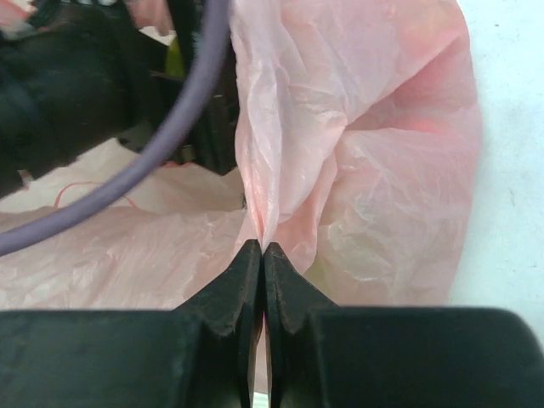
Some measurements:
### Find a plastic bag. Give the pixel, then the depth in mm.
column 371, row 169, 199 millimetres

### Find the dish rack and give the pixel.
I can't tell, because I don't see any dish rack.

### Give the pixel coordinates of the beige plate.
There isn't a beige plate in this view.

